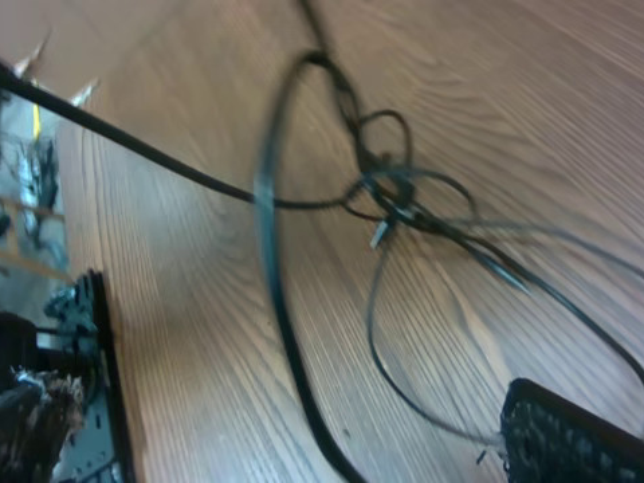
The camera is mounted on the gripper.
camera-to-spot at pixel <244, 391> distance ... 41.5 centimeters
shallower of the spot at pixel <342, 240> and the spot at pixel <27, 163> ... the spot at pixel <342, 240>
the spot at pixel <332, 28> or the spot at pixel <600, 30> in front ... the spot at pixel <600, 30>
the spot at pixel <517, 83> depth ... 40.9 centimeters
